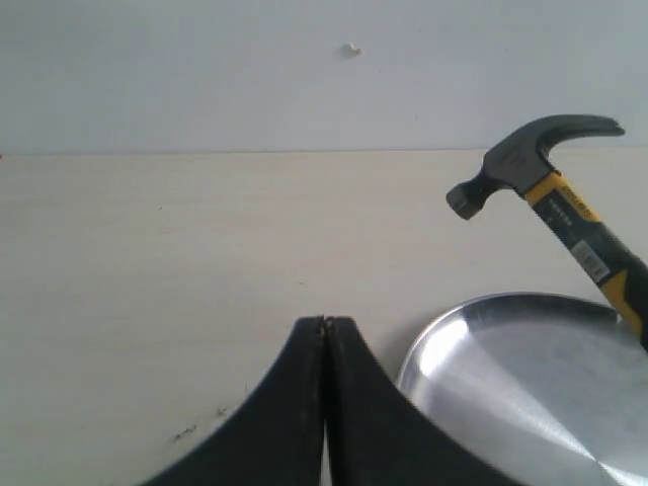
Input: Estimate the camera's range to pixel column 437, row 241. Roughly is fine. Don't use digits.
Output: Forty-eight centimetres
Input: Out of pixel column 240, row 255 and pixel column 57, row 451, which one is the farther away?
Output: Pixel column 240, row 255
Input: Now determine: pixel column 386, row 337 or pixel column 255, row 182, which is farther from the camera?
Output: Pixel column 255, row 182
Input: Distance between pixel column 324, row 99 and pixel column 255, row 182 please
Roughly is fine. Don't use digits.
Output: Twelve centimetres
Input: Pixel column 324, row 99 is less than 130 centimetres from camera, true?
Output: Yep
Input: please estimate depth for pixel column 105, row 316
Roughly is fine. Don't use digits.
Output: Thirty-eight centimetres
